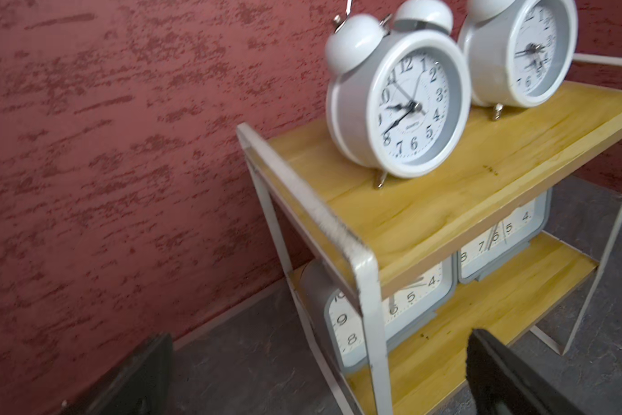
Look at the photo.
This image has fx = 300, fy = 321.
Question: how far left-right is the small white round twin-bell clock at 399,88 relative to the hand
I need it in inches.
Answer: right by 1.9

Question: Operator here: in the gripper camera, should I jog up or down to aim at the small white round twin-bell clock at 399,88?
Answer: up

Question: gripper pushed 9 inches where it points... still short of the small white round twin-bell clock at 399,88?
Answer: Nope

